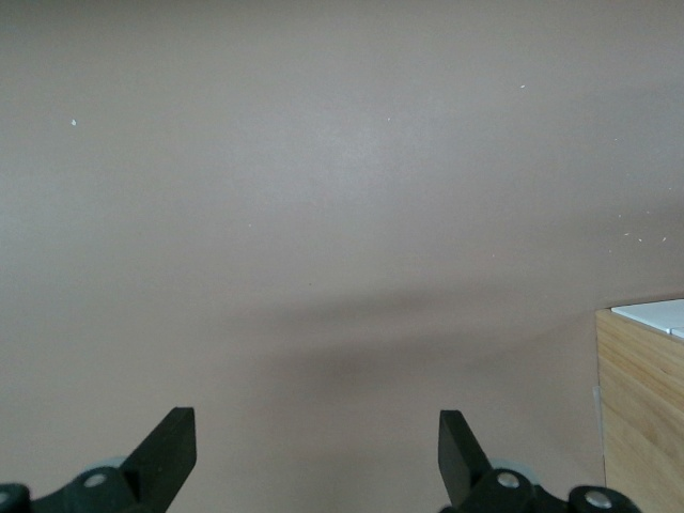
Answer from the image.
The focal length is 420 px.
| true distance pixel (662, 243) to the box seen at (641, 418) | 0.216 m |
| pixel (625, 121) z distance from camera | 0.499 m |
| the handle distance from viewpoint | no handle in view |
